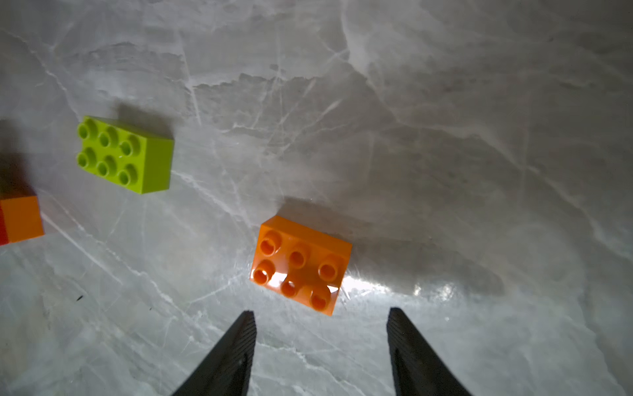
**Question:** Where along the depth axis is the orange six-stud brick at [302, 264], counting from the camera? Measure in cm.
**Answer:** 11.0

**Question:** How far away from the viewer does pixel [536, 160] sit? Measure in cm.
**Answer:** 9.9

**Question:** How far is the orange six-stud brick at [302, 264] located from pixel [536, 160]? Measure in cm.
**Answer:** 11.6

